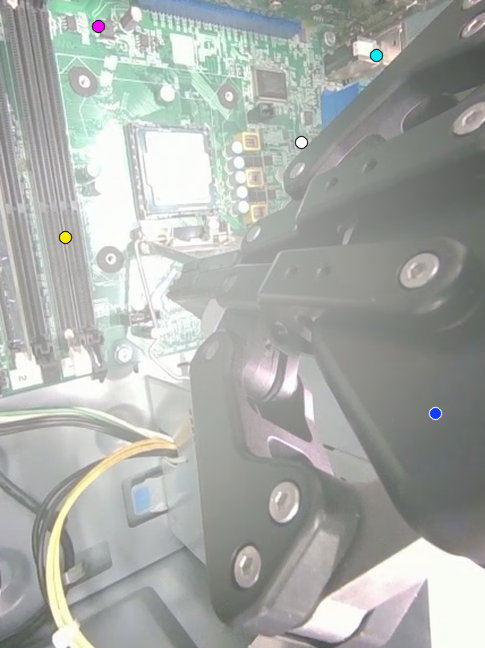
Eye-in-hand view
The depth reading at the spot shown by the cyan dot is 25.4 cm.
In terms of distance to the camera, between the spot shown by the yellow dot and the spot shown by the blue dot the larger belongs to the spot shown by the yellow dot.
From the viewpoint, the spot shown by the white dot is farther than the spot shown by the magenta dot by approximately 7.3 cm.
